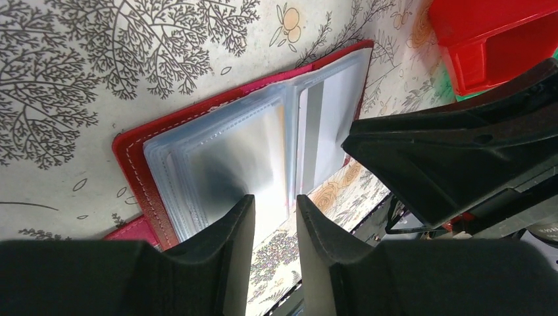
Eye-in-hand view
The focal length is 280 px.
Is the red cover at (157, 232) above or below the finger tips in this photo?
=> below
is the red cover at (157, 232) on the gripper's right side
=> nope
